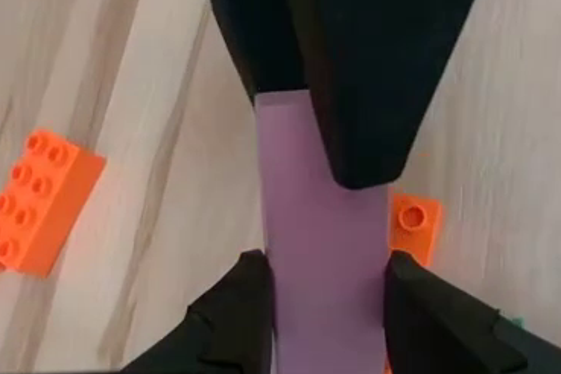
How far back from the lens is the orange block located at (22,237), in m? approximately 0.224 meters
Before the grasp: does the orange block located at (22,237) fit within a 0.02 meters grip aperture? no
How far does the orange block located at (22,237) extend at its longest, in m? approximately 0.062 meters
